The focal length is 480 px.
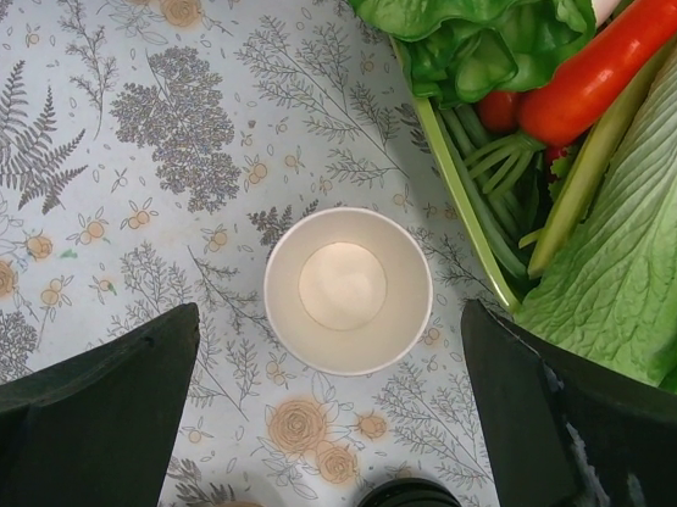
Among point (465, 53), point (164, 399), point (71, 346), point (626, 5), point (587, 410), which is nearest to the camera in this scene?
point (587, 410)

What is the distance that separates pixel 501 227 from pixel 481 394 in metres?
0.23

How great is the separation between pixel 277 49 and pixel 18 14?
7.93 inches

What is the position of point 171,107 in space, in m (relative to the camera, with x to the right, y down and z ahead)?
(-0.129, -0.112, 0.366)

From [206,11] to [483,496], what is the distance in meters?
0.43

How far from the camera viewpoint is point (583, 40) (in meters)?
0.25

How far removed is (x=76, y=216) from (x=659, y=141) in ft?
1.25

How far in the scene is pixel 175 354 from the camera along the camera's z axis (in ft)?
0.42

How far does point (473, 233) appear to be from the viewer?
29.0cm

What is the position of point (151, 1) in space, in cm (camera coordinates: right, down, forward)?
(-14.6, -19.6, 36.9)

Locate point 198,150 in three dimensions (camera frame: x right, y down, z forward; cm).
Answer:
(-10.7, -7.9, 36.5)

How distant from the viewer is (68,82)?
36.4 cm

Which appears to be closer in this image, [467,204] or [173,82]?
[467,204]

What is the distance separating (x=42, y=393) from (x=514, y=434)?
0.312ft

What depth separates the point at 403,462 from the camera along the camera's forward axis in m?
0.36

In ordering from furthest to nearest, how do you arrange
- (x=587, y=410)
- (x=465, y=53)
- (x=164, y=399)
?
(x=465, y=53)
(x=164, y=399)
(x=587, y=410)

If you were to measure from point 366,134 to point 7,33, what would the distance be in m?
0.29

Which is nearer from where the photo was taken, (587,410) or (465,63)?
(587,410)

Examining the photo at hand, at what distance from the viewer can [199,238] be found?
36.3cm

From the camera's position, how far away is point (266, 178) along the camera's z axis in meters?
0.37

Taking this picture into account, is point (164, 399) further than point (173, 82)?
No

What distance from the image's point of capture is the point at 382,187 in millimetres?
370

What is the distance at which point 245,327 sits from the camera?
36.1 cm
